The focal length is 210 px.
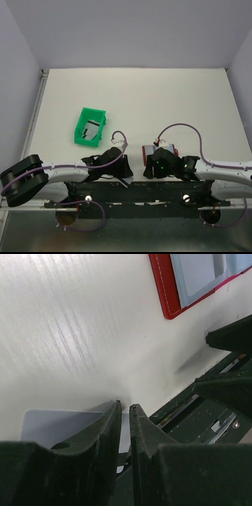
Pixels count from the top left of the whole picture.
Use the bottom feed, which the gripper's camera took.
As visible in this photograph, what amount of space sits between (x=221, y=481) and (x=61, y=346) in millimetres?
107

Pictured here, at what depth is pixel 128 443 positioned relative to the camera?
16.9 centimetres

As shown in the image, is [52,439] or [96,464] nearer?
[96,464]

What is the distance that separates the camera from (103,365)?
13.6 centimetres

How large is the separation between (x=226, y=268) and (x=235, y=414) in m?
0.19

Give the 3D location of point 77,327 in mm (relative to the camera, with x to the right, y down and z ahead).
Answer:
(-28, -30, 120)

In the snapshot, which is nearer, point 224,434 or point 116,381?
point 116,381

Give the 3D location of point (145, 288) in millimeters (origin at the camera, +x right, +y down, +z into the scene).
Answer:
(13, -62, 139)

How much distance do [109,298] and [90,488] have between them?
0.10m

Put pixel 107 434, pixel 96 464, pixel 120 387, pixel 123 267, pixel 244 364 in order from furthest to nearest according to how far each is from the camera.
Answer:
pixel 244 364 > pixel 120 387 > pixel 123 267 > pixel 107 434 > pixel 96 464

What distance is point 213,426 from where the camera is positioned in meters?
0.25

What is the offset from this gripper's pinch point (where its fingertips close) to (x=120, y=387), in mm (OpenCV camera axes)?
(-2, -15, 0)

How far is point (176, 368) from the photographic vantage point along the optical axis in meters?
0.18

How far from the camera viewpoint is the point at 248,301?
21.6cm

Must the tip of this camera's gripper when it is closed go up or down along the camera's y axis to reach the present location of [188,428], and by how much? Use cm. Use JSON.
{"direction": "down", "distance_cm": 3.2}

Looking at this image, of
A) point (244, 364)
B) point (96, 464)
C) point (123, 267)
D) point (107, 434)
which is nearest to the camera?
point (96, 464)

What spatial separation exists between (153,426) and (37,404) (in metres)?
0.07

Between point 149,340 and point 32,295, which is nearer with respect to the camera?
point 32,295

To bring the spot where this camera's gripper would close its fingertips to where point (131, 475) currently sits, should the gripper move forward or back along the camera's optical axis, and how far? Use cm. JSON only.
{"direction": "forward", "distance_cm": 3.6}

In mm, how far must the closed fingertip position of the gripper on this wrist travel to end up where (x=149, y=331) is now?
59

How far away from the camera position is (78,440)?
0.267ft

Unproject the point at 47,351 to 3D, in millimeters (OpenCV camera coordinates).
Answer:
(-43, -16, 114)

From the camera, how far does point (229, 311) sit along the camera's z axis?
0.661ft

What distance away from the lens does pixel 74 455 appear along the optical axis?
5.1 cm

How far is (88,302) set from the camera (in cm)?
12.0

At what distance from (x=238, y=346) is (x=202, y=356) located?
0.03m

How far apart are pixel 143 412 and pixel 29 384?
2.60 inches
